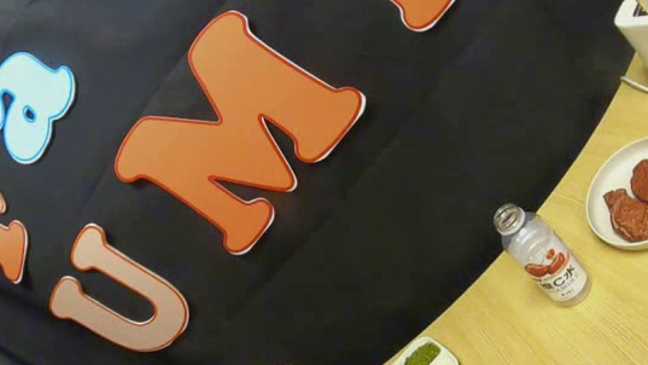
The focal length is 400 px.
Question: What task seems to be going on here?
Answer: Possibly handling items on a table

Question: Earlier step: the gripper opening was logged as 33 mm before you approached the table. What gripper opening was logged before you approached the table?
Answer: The logged gripper opening was 33 mm.

Question: How far away from the viewer does the point at (471, 268) sit? [cm]
Answer: 66.5

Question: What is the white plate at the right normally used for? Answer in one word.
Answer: Serving

Question: For this image, determine the depth of the point at (206, 74). [cm]
Answer: 57.4

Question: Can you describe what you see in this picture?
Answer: A light wooden table with an open clear bottle, a white plate of reddish-brown food and a dish of something green stands beside a black surface with large orange, pink and blue letters on it.

